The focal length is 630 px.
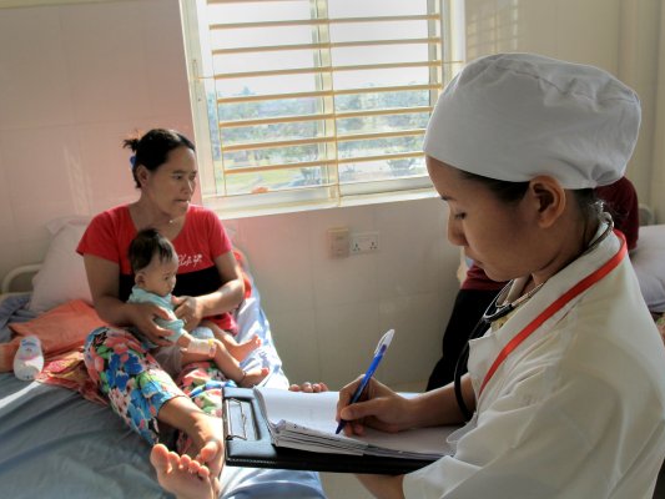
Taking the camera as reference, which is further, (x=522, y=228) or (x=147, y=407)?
(x=147, y=407)

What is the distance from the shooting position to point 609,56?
2.91 meters

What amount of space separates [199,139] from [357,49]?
0.79 meters

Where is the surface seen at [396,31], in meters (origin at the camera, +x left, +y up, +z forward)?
(-0.28, 0.95, 2.78)

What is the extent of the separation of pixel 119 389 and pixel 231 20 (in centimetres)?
167

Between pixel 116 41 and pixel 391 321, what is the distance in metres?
1.66

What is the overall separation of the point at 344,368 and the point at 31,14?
195 centimetres

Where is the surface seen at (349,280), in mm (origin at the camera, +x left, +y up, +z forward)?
(-78, -137, 2848)

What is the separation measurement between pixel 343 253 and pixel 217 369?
3.49 ft

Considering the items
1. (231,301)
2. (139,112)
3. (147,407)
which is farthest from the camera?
(139,112)

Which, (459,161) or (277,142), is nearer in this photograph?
(459,161)

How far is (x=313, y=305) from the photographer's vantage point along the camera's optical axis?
2.84 metres

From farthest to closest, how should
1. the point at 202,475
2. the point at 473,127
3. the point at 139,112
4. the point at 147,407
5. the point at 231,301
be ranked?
the point at 139,112 → the point at 231,301 → the point at 147,407 → the point at 202,475 → the point at 473,127

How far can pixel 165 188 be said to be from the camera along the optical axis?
2.05m

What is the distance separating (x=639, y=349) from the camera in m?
0.79

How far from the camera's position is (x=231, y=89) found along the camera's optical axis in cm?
270

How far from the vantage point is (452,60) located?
2871 mm

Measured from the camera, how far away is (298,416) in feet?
3.77

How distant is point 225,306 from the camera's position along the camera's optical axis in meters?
2.09

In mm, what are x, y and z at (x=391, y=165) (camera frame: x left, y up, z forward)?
(-274, 393, 2961)

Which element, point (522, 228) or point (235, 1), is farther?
point (235, 1)

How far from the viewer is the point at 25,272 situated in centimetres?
262

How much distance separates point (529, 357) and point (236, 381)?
46.3 inches
